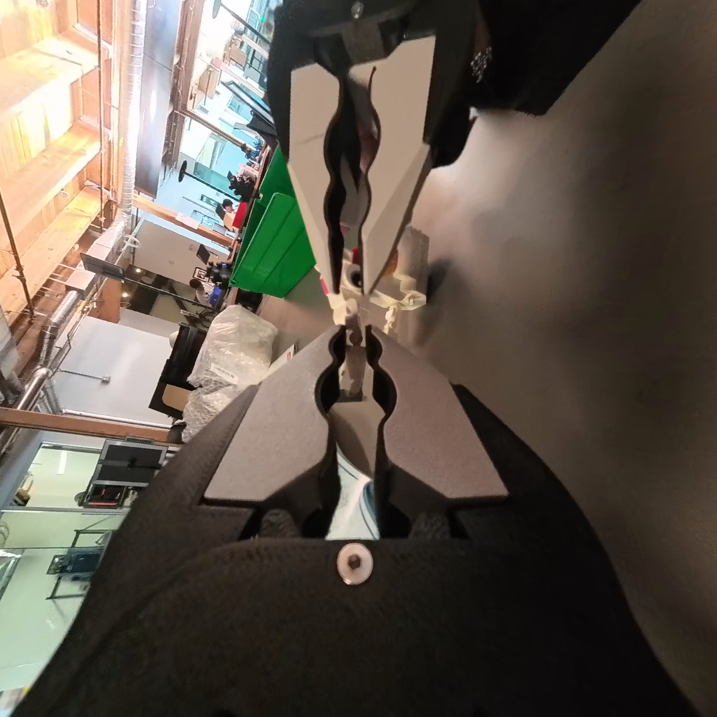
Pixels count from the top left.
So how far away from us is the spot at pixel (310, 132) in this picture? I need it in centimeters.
14 cm.
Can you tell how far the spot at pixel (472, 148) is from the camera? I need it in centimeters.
23 cm.
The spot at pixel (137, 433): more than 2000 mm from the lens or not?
Yep.
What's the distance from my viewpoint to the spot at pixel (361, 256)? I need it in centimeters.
14 cm.
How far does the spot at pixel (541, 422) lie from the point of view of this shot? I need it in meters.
0.13 m.
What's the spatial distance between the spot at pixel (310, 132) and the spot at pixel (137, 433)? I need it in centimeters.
527 cm.
